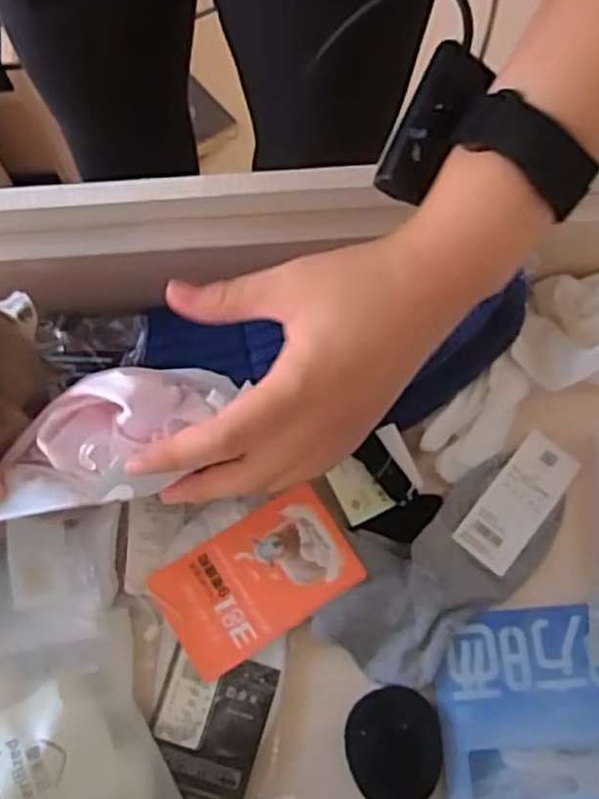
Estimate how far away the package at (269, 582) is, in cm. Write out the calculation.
Edge pixels: (174, 636), (343, 530)
True span ~ 13.7 cm
Span in the image = sqrt((343 - 174)**2 + (636 - 530)**2) = 199 px
Focal length ~ 710 px
Distance = focal length * true span / span in the image = 710 * 13.7 / 199 = 48.9 cm
